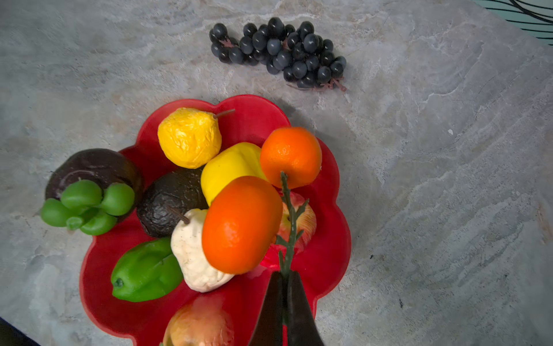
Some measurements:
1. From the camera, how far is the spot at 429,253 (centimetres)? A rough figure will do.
About 25 centimetres.
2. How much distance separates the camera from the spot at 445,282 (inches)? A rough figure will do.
Looks like 10 inches.
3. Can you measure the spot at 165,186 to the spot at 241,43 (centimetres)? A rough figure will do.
Somewhere around 18 centimetres.
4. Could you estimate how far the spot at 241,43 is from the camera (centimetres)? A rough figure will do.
Somewhere near 24 centimetres.
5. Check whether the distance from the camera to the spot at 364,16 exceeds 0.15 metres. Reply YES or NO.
YES
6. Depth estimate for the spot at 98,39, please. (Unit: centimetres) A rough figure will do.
The spot at 98,39 sits about 27 centimetres away.
